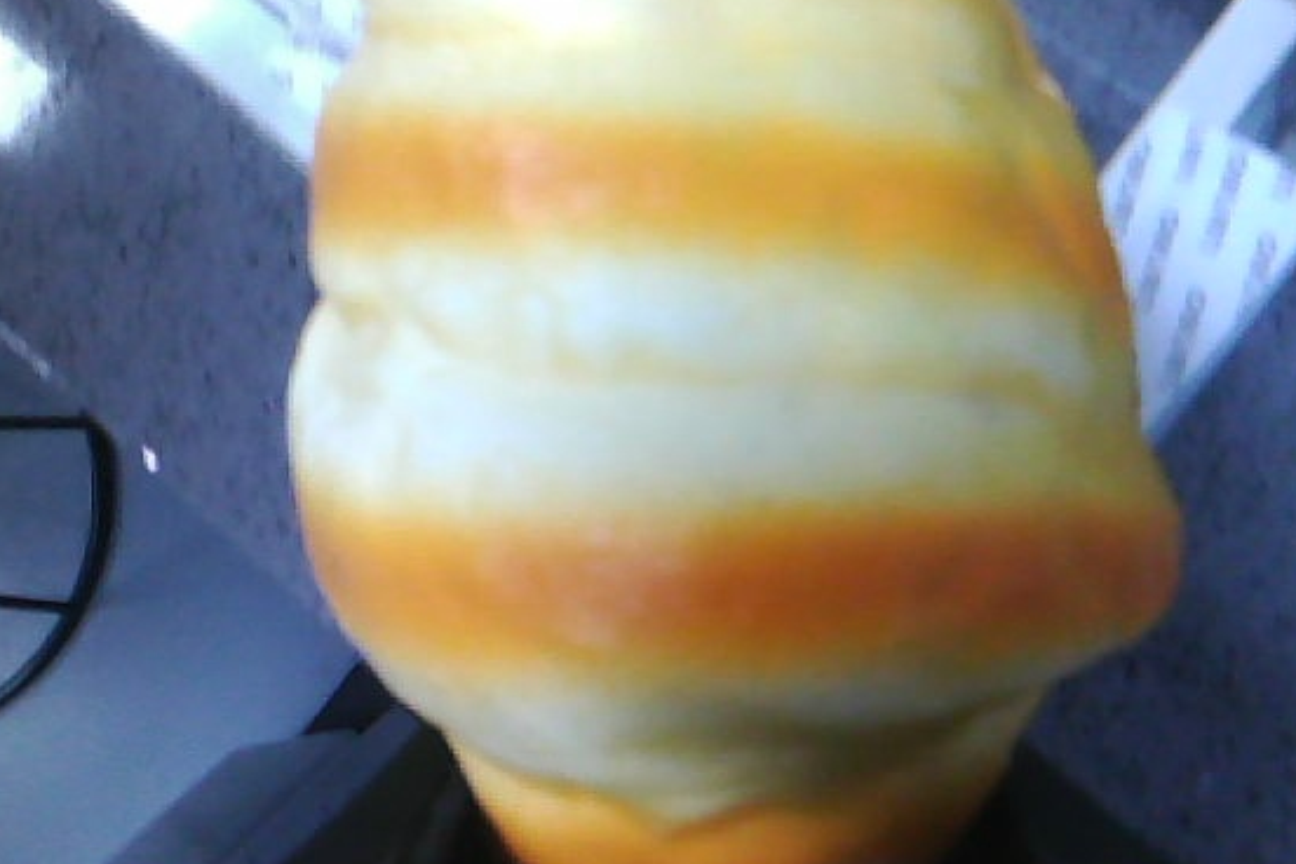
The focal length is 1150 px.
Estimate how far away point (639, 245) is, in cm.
6.5
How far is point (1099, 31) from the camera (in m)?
0.230
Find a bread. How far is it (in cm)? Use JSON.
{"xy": [729, 477], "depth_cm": 6.4}
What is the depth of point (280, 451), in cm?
24.9
